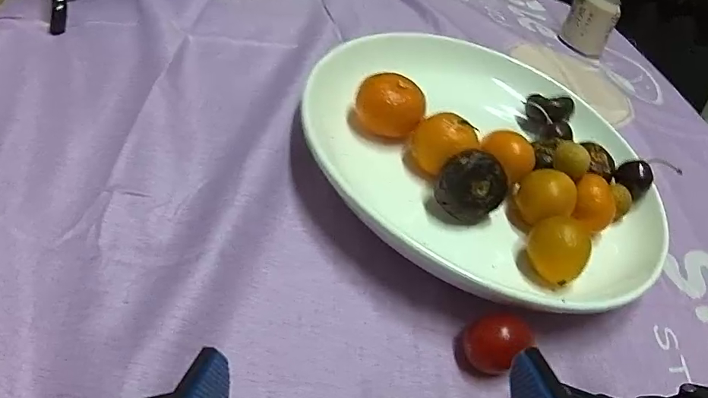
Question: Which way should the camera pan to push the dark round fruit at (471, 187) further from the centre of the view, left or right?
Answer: left

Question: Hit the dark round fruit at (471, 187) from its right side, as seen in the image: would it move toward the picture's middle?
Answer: yes

